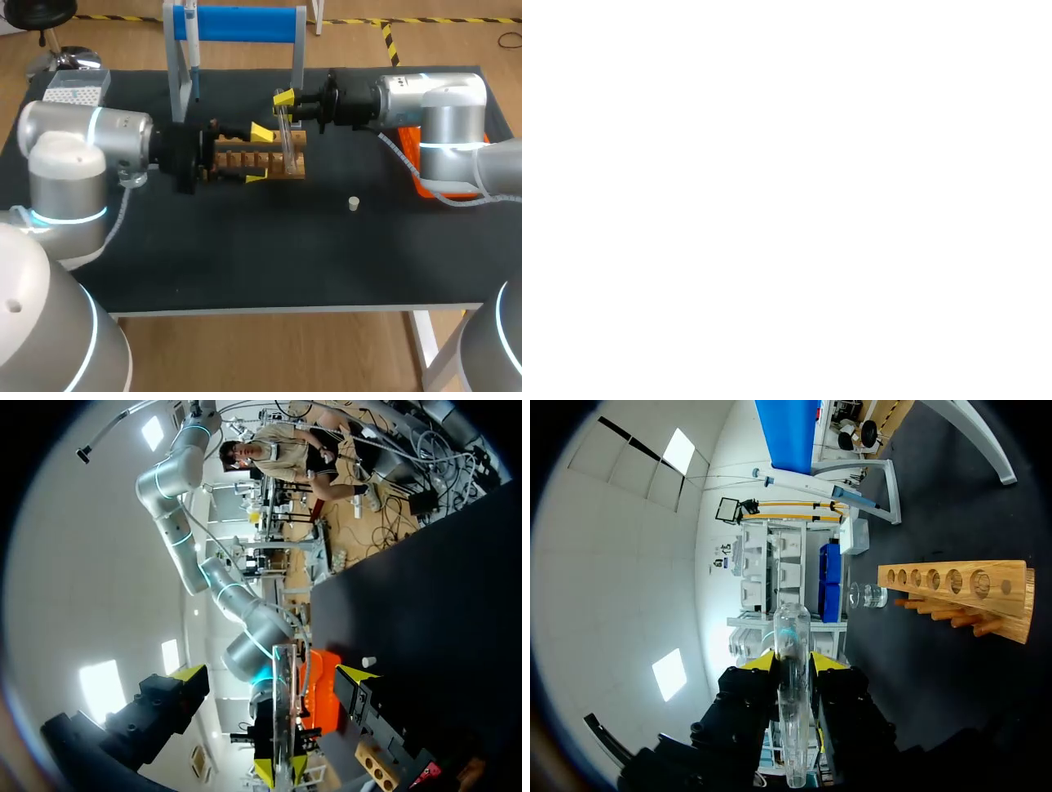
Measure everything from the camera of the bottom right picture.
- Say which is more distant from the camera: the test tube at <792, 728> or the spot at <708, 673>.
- the spot at <708, 673>
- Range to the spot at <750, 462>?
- 7.3 ft
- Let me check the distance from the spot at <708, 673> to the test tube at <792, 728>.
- 10.7 ft
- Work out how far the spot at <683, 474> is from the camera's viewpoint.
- 5.4 ft
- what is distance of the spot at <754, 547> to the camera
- 6.1 ft
